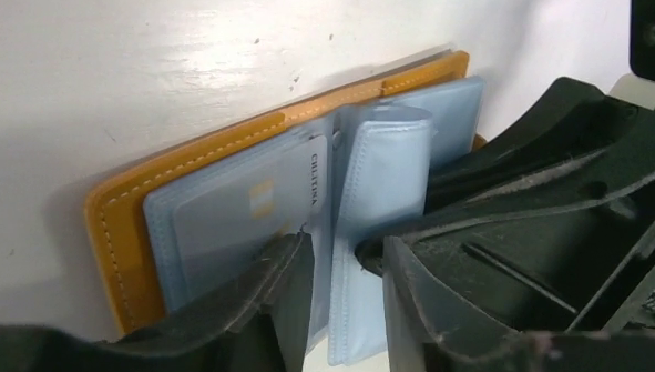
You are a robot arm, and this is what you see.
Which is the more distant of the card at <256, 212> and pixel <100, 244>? The card at <256, 212>
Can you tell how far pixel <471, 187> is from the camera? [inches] 7.2 in
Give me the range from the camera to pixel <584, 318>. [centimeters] 16.7 cm
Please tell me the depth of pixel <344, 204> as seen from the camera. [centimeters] 15.3 cm
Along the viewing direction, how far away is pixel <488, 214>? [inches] 6.1 in
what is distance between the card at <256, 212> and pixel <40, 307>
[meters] 0.054 m
